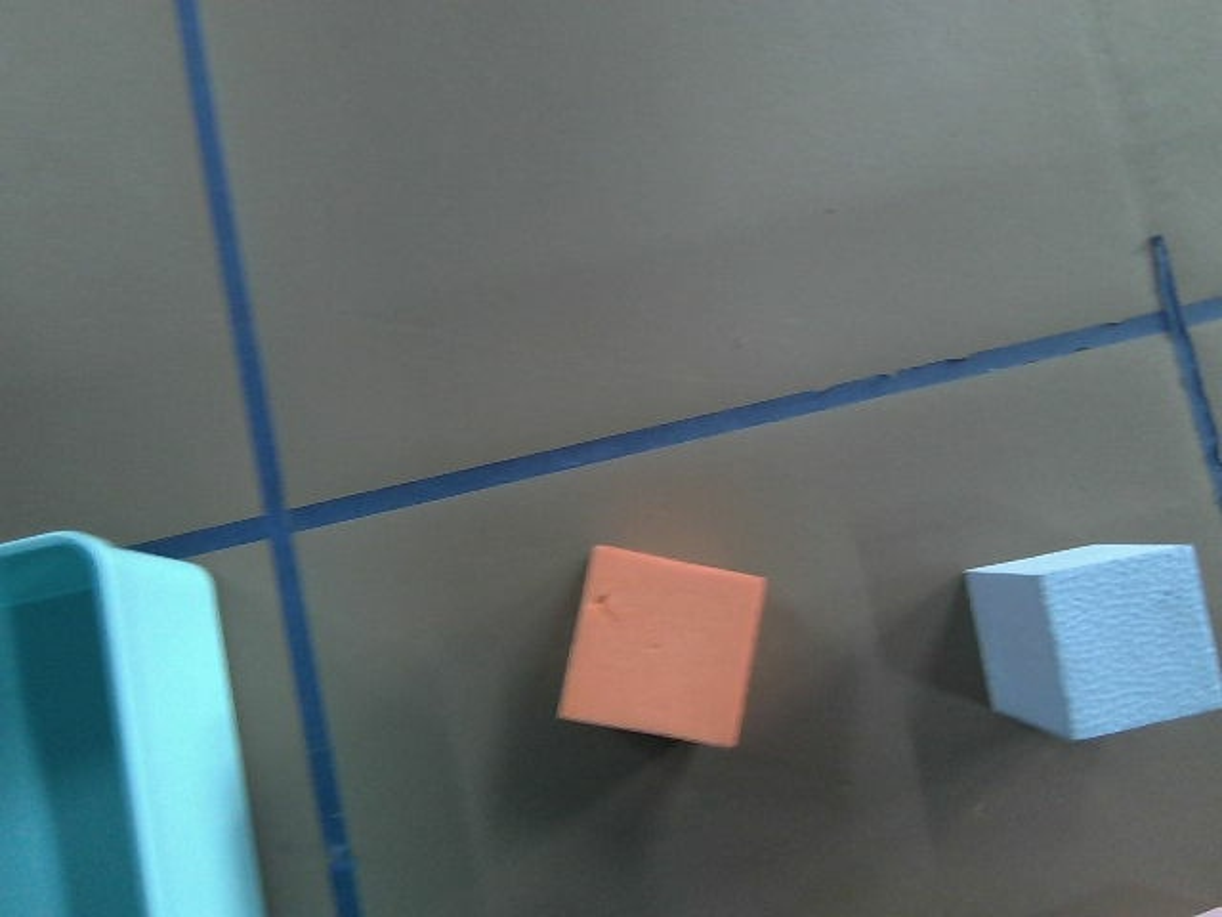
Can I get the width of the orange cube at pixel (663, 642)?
About 6 cm
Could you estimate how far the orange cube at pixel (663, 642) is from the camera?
About 32 cm
